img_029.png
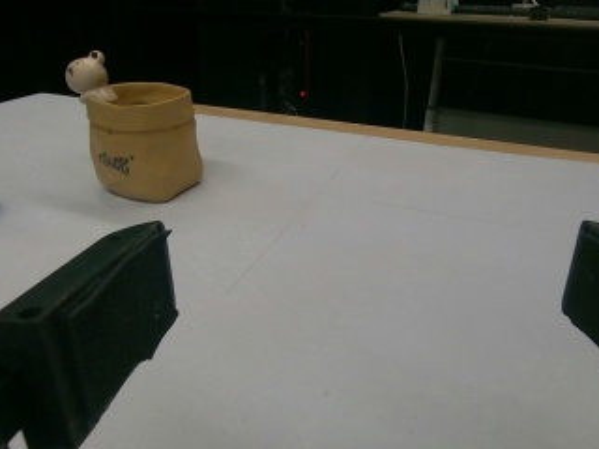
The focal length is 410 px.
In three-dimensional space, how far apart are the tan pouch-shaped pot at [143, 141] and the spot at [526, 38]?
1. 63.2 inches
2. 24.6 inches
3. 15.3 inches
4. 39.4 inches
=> 4
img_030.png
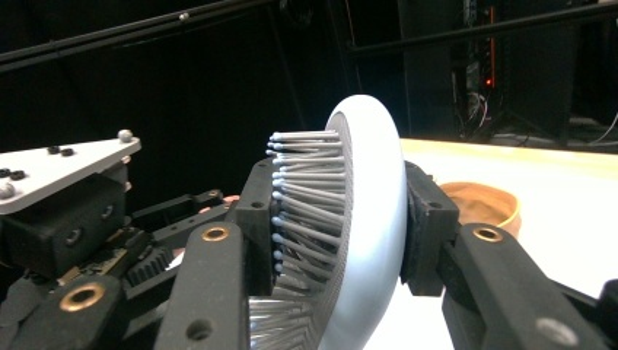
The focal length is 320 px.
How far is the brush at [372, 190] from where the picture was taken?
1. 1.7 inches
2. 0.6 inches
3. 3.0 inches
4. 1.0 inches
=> 3
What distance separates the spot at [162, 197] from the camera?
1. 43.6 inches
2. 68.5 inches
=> 1
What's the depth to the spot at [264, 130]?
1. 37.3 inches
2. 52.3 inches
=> 2
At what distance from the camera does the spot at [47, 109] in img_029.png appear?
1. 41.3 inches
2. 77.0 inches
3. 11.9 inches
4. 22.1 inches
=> 4
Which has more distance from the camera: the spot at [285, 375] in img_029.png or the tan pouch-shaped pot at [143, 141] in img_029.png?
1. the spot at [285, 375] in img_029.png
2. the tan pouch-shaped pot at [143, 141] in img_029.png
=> 2
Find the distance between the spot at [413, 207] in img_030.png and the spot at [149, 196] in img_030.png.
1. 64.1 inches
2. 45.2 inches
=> 2
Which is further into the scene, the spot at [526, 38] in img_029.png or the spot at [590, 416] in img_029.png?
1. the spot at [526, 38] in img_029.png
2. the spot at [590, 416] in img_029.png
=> 1
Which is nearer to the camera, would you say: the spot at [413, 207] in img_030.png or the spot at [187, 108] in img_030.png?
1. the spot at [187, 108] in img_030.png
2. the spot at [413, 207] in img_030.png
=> 2
